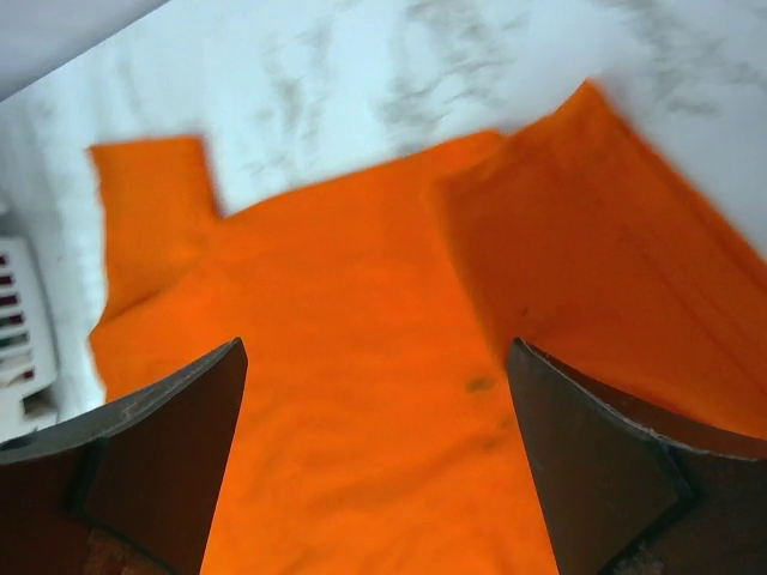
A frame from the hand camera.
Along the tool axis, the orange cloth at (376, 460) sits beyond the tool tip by 2.0 cm.
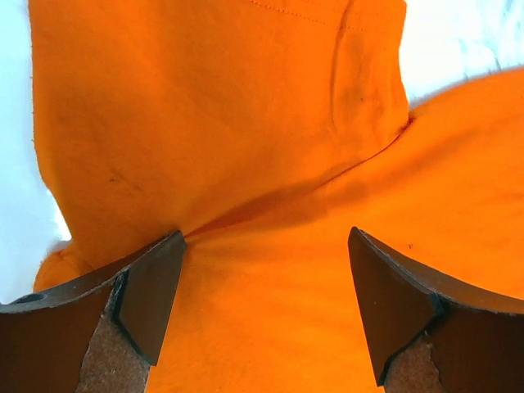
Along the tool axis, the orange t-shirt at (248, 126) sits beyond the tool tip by 3.9 cm.
